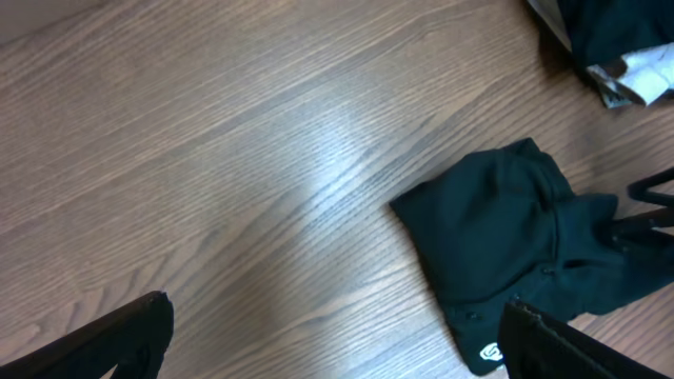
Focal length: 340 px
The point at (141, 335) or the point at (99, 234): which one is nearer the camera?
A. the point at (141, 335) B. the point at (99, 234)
A. the point at (141, 335)

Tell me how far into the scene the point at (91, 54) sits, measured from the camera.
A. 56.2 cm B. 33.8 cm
B. 33.8 cm

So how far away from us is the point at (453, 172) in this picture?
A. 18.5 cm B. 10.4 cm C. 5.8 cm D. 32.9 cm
D. 32.9 cm

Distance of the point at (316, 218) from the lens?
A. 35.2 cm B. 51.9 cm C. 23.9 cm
A. 35.2 cm

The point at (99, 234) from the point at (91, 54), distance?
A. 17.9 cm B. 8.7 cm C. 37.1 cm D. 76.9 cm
A. 17.9 cm

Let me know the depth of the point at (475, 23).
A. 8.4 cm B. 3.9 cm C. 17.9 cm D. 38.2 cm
D. 38.2 cm

